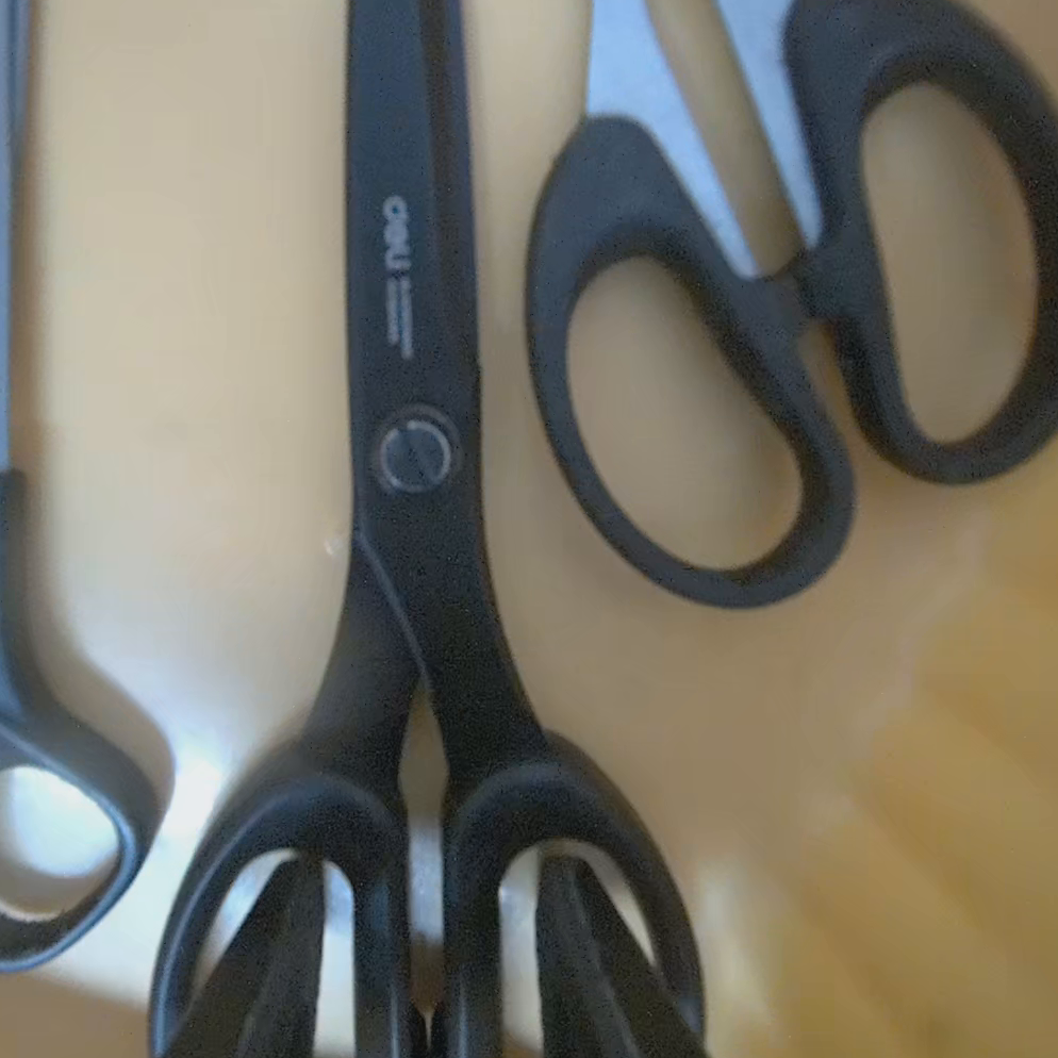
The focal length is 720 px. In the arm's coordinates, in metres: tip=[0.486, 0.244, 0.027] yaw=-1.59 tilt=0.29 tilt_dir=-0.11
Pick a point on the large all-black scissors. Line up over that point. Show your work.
Large all-black scissors: at (839, 37)
Where the gripper would land: (433, 891)
Offset right in the image ≈ 0.040 m
Offset up in the image ≈ 0.095 m
Image right, in the arm's axes = (cos(yaw), sin(yaw)) = (cos(-1.59), sin(-1.59)) = (-0.019, -1.000)
Image up, in the arm's axes = (-sin(yaw), cos(yaw)) = (1.000, -0.019)
Move = offset right · image right + offset up · image up = 0.040 · (-0.019, -1.000) + 0.095 · (1.000, -0.019) = (0.094, -0.042) m
Target = tip + move = (0.486, 0.244) + (0.094, -0.042) = (0.580, 0.202) m
Distance to move = √(0.094² + (-0.042)²) = 0.103 m
Lined up before moving (within 0.02 m)? 0.103 ≥ 0.02, so no
